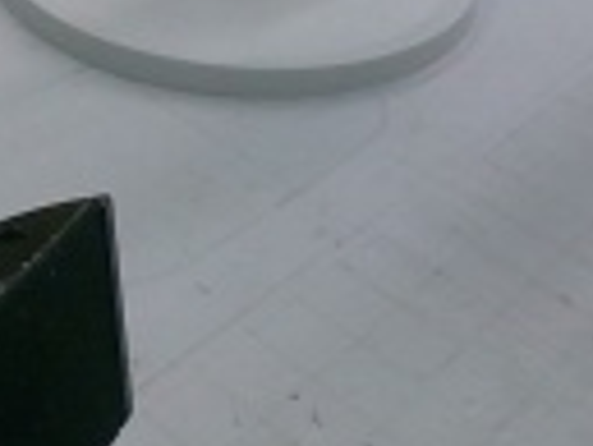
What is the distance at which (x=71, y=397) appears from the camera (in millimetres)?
85

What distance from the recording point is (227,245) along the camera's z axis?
316 millimetres

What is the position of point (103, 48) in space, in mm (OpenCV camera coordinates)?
(-69, -64, 375)

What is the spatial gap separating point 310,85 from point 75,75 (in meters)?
0.085

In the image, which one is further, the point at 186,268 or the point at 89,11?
the point at 89,11

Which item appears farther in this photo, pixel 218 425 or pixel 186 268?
pixel 186 268

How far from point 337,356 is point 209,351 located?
0.036 m

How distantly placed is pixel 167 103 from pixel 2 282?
0.969ft

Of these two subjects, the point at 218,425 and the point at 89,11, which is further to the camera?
the point at 89,11

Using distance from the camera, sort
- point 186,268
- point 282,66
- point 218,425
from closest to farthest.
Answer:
point 218,425
point 186,268
point 282,66

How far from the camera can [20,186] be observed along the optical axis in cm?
33.0

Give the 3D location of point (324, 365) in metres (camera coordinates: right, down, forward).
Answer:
(0.009, 0.040, 0.283)

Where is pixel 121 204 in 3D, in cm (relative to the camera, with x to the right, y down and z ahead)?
(-5.4, -0.6, 32.7)

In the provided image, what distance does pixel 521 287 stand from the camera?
311 millimetres

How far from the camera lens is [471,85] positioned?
39.3 cm

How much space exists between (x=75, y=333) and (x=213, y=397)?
0.628 feet

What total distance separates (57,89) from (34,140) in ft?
0.098

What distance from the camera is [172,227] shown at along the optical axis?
1.051ft

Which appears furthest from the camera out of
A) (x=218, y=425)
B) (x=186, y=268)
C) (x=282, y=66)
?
(x=282, y=66)

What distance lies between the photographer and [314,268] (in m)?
0.311

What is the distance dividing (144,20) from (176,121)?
5.0cm

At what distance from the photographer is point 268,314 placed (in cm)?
29.6

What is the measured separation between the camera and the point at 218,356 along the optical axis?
283 millimetres
